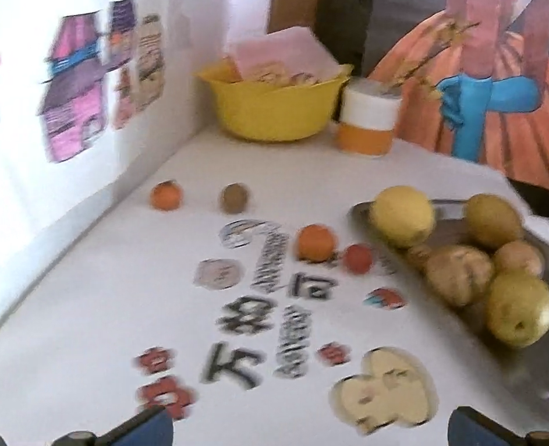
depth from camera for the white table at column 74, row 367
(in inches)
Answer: 8.7 in
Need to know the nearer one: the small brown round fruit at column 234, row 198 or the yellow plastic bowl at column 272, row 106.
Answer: The small brown round fruit
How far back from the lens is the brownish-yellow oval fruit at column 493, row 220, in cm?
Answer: 37.7 cm
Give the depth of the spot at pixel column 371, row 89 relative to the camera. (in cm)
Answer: 57.3 cm
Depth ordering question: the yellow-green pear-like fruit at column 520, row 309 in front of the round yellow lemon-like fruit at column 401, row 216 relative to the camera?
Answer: Yes
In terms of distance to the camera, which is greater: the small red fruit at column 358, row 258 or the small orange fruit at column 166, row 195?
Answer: The small orange fruit
